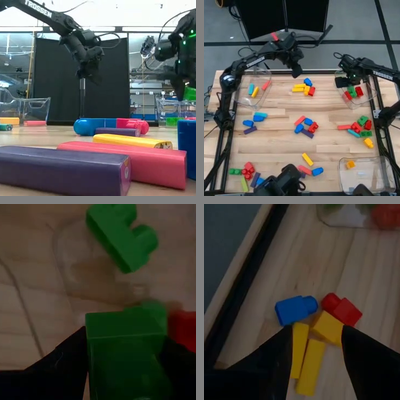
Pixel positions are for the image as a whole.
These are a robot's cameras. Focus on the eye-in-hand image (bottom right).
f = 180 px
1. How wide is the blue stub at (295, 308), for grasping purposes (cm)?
3.3 centimetres
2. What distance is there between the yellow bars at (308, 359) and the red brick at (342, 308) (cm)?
8.8 centimetres
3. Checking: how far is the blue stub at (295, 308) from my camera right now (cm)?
24.3 centimetres
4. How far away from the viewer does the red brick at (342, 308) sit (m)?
0.258 metres
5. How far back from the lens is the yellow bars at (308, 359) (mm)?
248 millimetres
